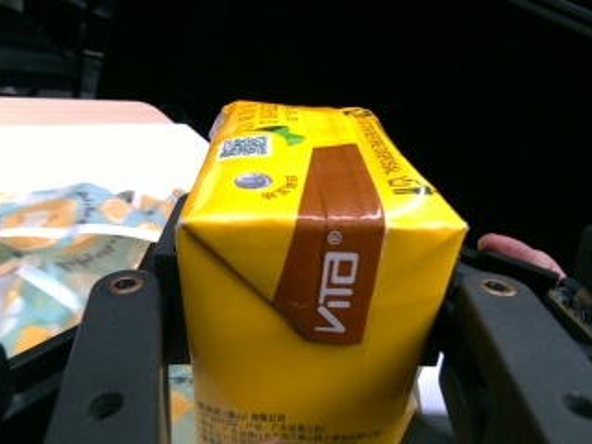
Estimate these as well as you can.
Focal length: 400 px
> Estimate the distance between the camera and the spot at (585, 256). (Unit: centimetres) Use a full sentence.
The range from the camera to the spot at (585, 256) is 18.6 cm.
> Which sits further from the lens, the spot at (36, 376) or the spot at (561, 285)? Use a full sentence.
Comparing how far the spot at (561, 285) and the spot at (36, 376) are from the camera, the farther is the spot at (561, 285).
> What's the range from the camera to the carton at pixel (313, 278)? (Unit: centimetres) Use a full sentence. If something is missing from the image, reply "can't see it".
In camera coordinates, the carton at pixel (313, 278) has a depth of 6.8 cm.
